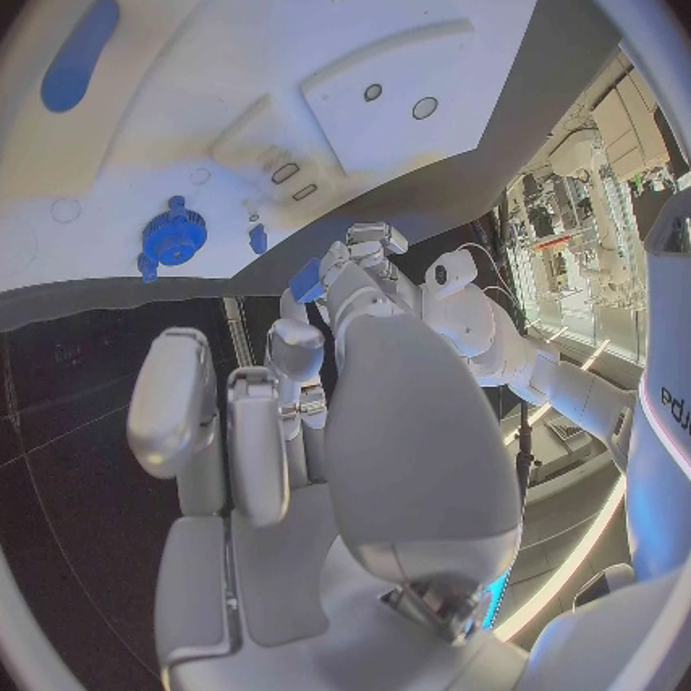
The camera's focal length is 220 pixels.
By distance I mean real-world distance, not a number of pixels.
[request] Between the spot at (392, 156) and the spot at (317, 246), how far is it? Roughly is fine. Tell me briefly.
[reply] My estimate is 210 millimeters.
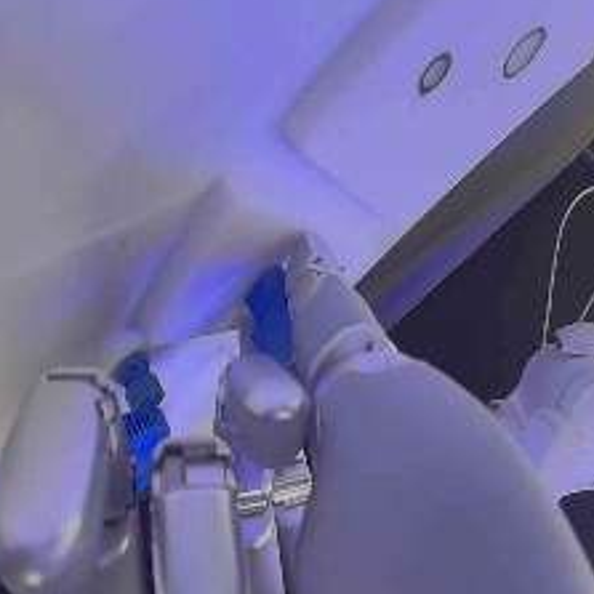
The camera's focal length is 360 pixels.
[request] Between the spot at (73, 275) and the spot at (83, 302), how far is it? Roughly is fine. Tell me briefly.
[reply] My estimate is 11 millimeters.
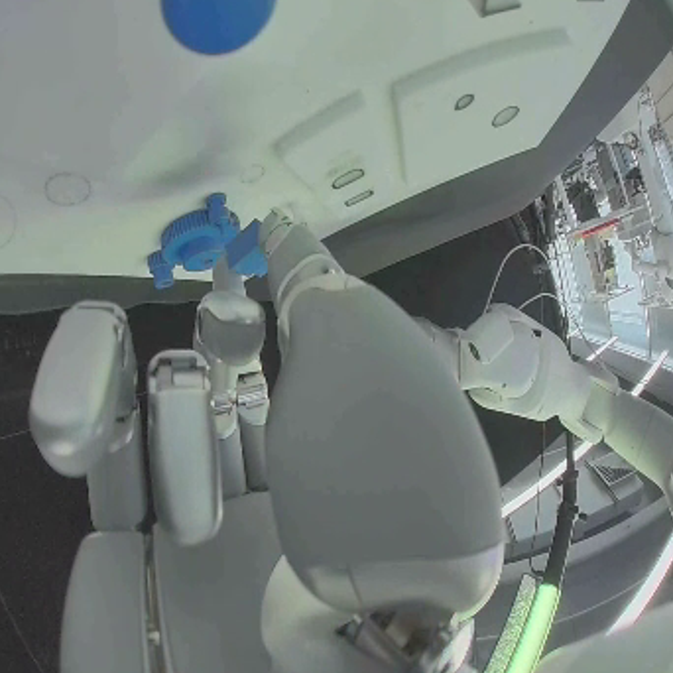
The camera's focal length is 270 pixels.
[request] Between the spot at (439, 93) and the spot at (433, 150), how far is it? Roughly is fine. Tell me briefly.
[reply] My estimate is 62 millimeters.
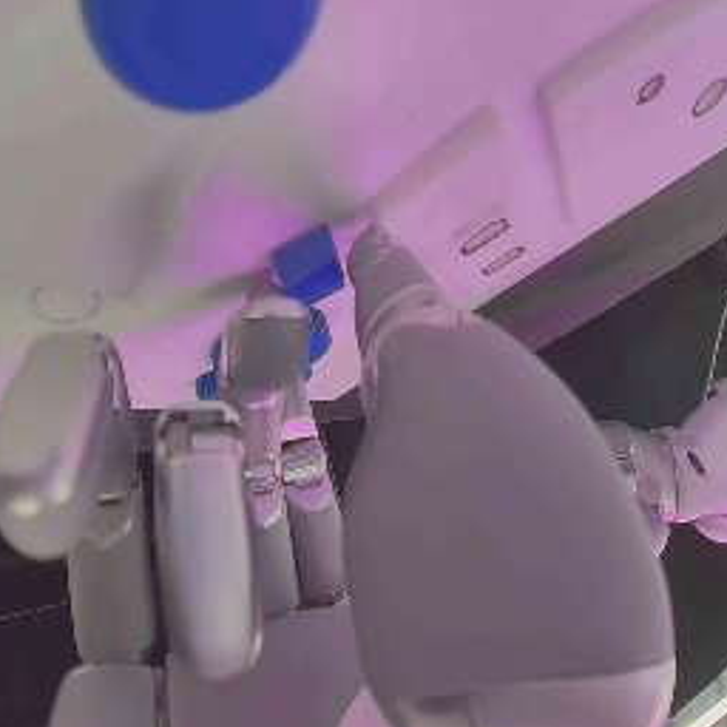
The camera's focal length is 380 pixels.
[request] Between the spot at (333, 200) and the spot at (330, 251), how far is it? Roughly is fine. Tell me briefly.
[reply] My estimate is 15 millimeters.
